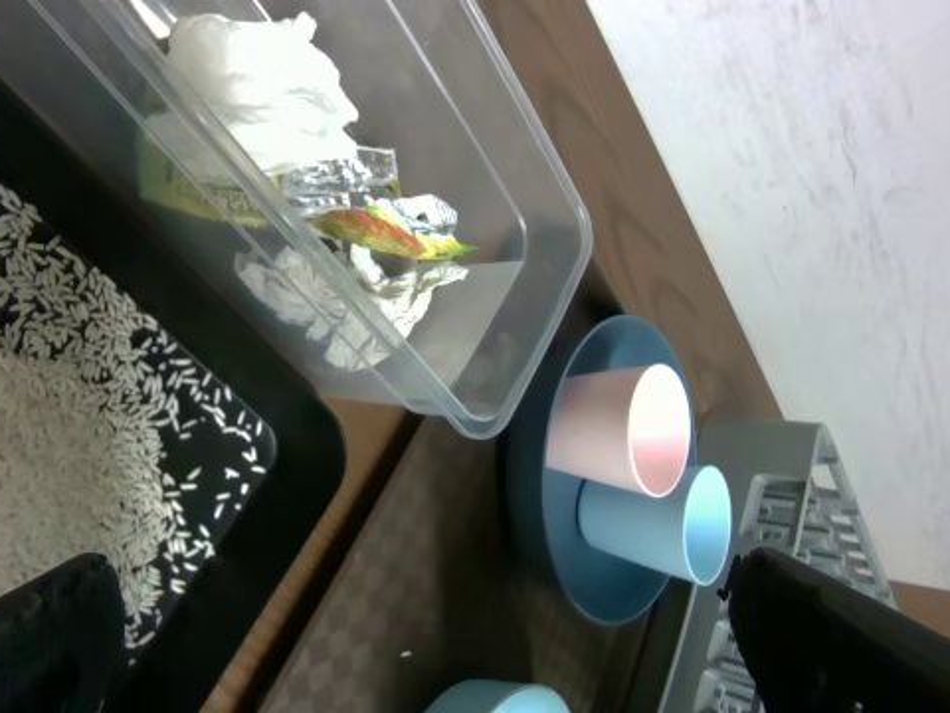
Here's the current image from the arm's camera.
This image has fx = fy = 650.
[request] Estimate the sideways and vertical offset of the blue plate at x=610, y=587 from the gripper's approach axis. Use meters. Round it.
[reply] Right: 0.13m, down: 0.27m.
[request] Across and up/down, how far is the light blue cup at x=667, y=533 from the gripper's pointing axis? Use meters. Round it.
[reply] Right: 0.15m, down: 0.20m.
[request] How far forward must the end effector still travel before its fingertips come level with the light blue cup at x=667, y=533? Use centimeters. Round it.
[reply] 24cm.
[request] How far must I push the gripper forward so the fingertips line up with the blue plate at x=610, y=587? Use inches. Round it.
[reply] 10in.
